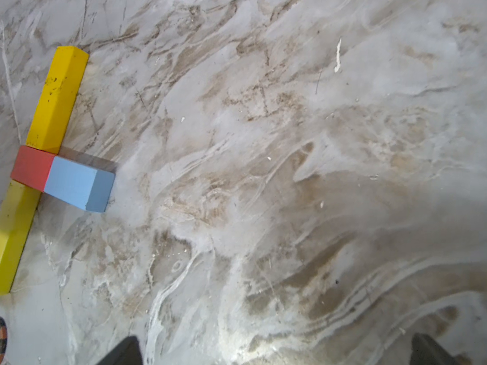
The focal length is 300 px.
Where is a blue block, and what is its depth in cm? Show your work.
Pixel: (79, 185)
Edge pixels: (72, 204), (85, 166)
Size in pixels = sqrt((85 - 72)**2 + (204 - 166)**2) = 40 px
True size ~ 2.8 cm
Distance = focal length * true size / size in pixels = 300 * 2.8 / 40 = 21.0 cm
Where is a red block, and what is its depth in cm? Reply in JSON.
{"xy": [31, 168], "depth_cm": 25.3}
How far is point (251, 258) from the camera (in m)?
0.165
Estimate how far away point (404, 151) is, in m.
0.140
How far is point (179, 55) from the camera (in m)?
0.221
